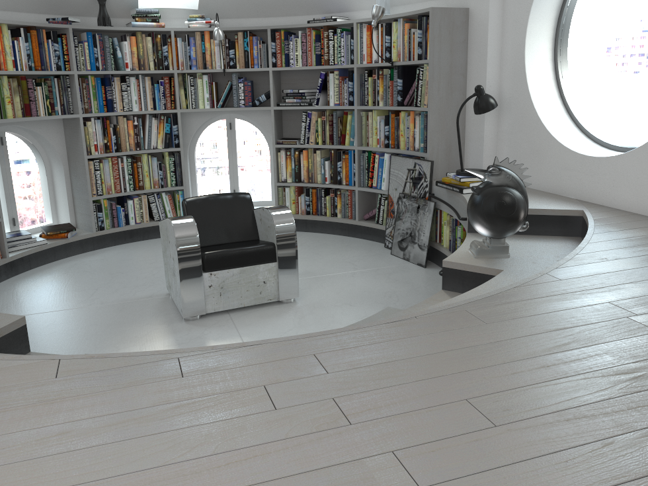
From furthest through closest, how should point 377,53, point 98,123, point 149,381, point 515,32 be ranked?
point 98,123 > point 377,53 > point 515,32 > point 149,381

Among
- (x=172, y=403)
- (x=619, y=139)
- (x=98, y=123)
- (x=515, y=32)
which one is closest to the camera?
(x=172, y=403)

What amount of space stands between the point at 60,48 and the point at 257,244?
2.80 meters

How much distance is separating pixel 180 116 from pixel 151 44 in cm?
82

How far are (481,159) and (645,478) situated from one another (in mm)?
3749

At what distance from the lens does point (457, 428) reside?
1.41 meters

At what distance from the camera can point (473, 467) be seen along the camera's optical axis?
4.14 ft

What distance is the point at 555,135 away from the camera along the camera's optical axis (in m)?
4.11

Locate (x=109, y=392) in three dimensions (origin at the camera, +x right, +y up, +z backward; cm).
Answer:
(-58, -41, -160)

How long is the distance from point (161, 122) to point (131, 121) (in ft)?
0.96

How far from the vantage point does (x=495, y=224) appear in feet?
10.4

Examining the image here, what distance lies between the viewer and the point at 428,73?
15.3ft

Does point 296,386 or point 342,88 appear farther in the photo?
point 342,88

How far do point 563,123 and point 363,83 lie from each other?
1.93m

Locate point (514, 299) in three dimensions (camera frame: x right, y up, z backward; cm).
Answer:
(71, -21, -220)

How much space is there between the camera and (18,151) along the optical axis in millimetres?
23159

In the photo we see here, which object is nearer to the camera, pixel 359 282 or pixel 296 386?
pixel 296 386

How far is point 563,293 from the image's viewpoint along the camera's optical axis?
2252 mm

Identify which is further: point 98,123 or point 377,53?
point 98,123

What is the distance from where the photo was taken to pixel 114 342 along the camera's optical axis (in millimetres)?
3565

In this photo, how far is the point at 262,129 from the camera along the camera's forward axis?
6370mm

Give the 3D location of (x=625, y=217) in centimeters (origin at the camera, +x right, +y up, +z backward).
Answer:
(176, 15, -342)

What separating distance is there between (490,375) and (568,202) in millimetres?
2592
